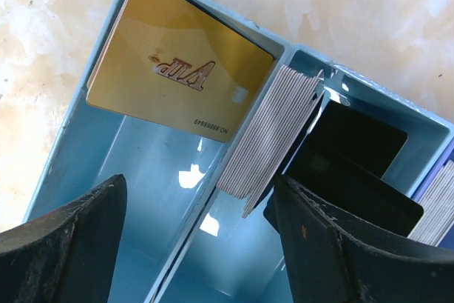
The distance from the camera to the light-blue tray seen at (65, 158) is six inches.
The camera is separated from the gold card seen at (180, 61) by six inches.
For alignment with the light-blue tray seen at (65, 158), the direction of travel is left.
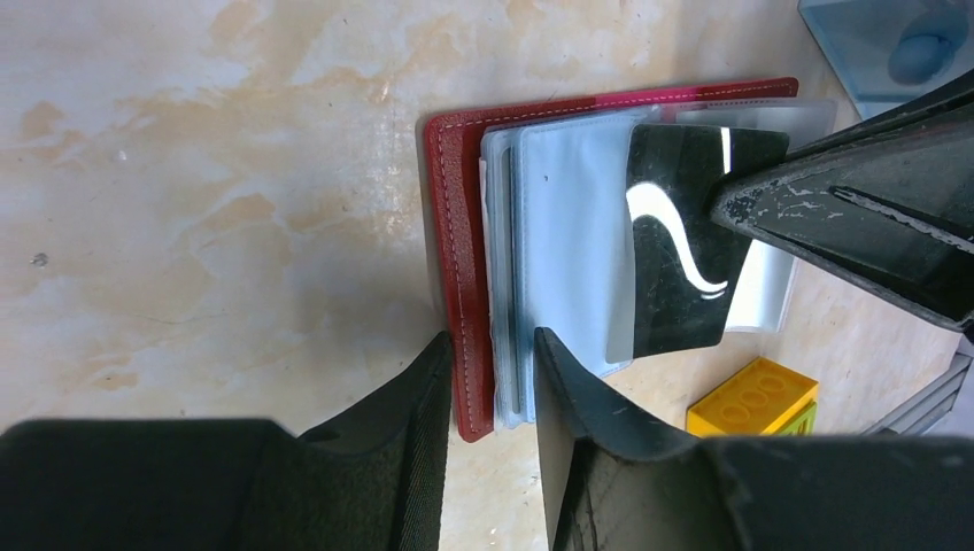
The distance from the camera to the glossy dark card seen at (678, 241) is seven inches.
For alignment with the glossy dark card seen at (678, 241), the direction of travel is right.
